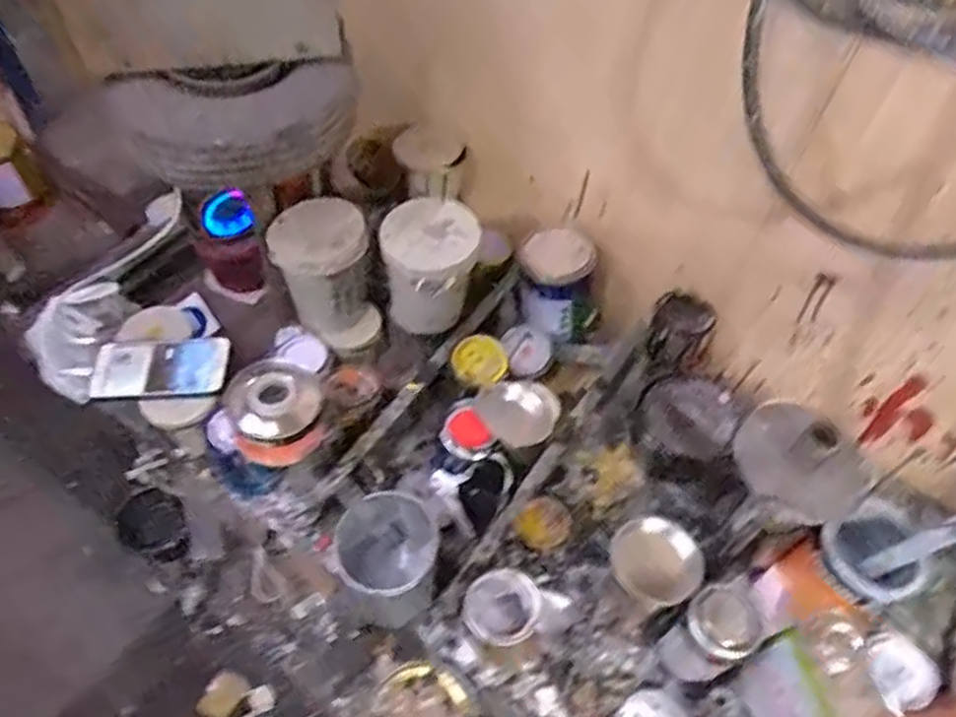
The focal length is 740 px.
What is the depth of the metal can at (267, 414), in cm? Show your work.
Edge pixels: (273, 359), (273, 468)
Actual size ≈ 12.1 cm
Size in pixels = 468 - 359 = 109 px
Distance from the camera = focal length · actual size / size in pixels = 740 · 12.1 / 109 = 82.1 cm
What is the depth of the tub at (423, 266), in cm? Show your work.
Edge pixels: (429, 196), (429, 335)
Actual size ≈ 16.5 cm
Size in pixels = 335 - 196 = 139 px
Distance from the camera = focal length · actual size / size in pixels = 740 · 16.5 / 139 = 87.8 cm
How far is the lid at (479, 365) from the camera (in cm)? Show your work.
Edge pixels: (449, 361), (509, 361)
Actual size ≈ 7.4 cm
Size in pixels = 509 - 449 = 60 px
Distance from the camera = focal length · actual size / size in pixels = 740 · 7.4 / 60 = 91.3 cm
